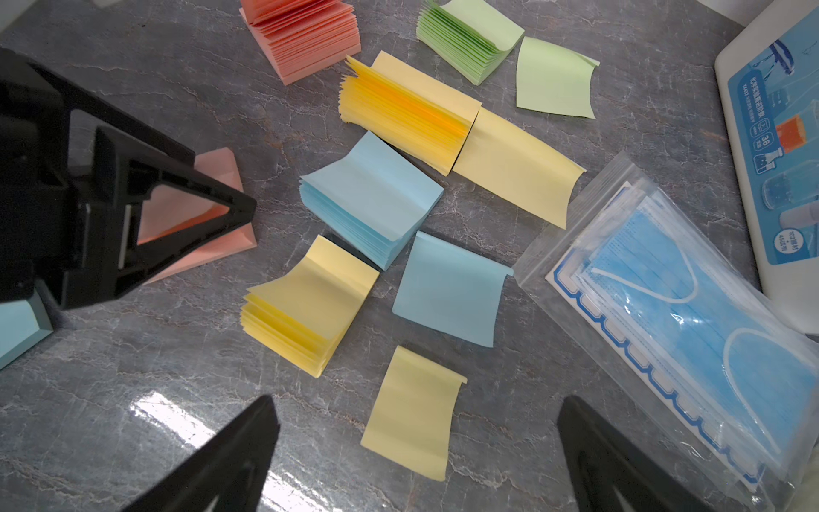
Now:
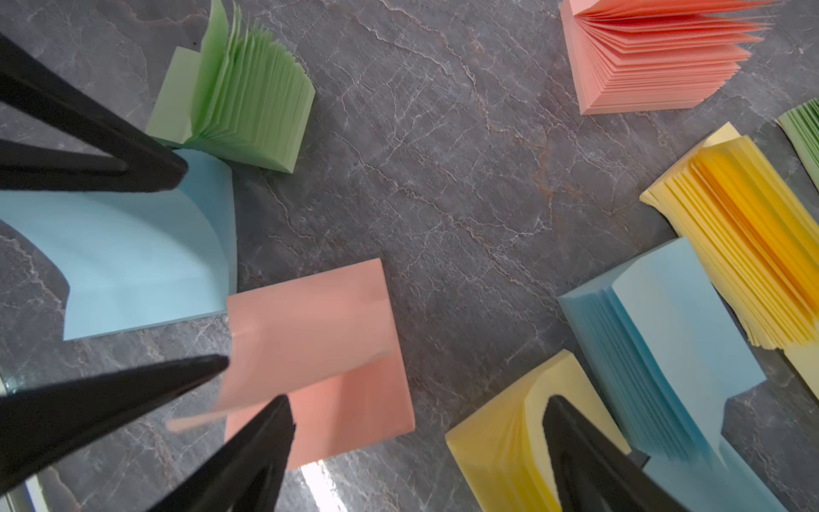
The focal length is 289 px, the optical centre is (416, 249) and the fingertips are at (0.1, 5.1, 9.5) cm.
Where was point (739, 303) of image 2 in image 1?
[418, 154]
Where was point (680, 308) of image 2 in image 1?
[379, 174]
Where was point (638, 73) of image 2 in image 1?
[289, 43]
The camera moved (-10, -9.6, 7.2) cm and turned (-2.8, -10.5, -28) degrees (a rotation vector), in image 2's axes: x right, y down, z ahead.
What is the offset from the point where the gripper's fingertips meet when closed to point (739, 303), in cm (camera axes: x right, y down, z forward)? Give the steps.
Match in image 1: (418, 154)
Lens distortion: small
With the camera's turn undone = (418, 154) rotated by (2.8, 10.5, 28) degrees = (521, 161)
Parallax in x = 521 - 739 = -218 px
Pixels from centre = 521 - 416 = 105 px
Depth = (focal length · move right - pixels from centre · move ahead) / parallax = (289 · (-10) - 105 · 7.2) / (-218) = (-2890 - 756) / (-218) = -3646 / (-218) = 16.7 cm
Right of the camera = (x - centre x) · depth / focal length = (739 - 416) · 16.7 / 289 = 18.7 cm
Down from the camera = (y - centre y) · depth / focal length = (303 - 249) · 16.7 / 289 = 3.1 cm
From the fingertips = (right, down, depth) - fingertips = (18.7, 3.1, 16.7) - (0.1, 5.1, 9.5) = (18.6, -2.0, 7.2) cm
Between the fingers? no
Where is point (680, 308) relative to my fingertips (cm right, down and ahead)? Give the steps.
Match in image 1: (379, 174)
Lens distortion: small
With the camera's turn undone = (379, 174) rotated by (2.8, 10.5, 28) degrees = (474, 163)
Parallax in x = 474 - 680 = -206 px
Pixels from centre = 474 - 416 = 58 px
Depth = (focal length · move right - pixels from centre · move ahead) / parallax = (289 · (-10) - 58 · 7.2) / (-206) = (-2890 - 417.6) / (-206) = -3307.6 / (-206) = 16.1 cm
Right of the camera ≈ 14.7 cm
Down from the camera ≈ 3.1 cm
From the fingertips = (right, down, depth) - fingertips = (14.7, 3.1, 16.1) - (0.1, 5.1, 9.5) = (14.6, -2.0, 6.6) cm
Between the fingers? no
